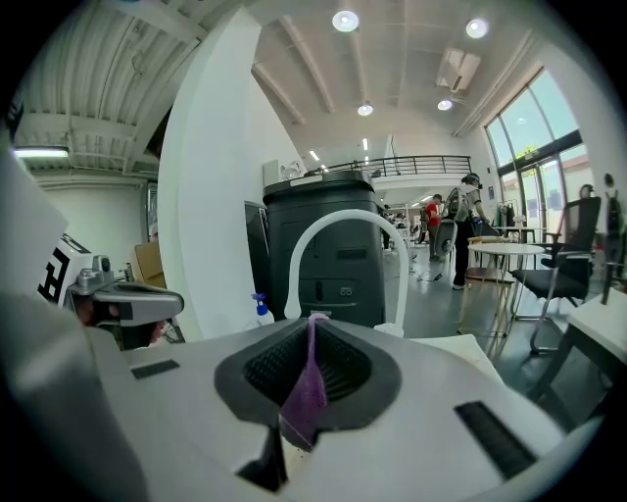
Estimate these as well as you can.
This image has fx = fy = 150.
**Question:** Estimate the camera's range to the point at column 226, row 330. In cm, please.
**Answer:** About 38.6 cm.

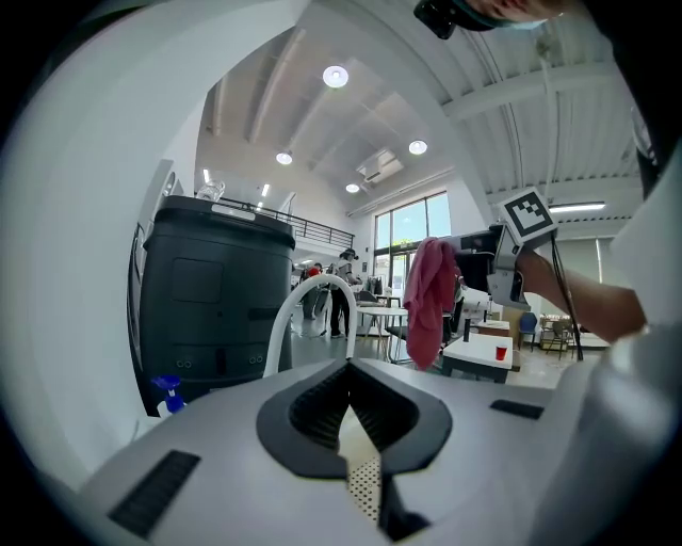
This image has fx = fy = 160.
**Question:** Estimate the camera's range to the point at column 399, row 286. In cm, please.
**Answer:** About 561.3 cm.

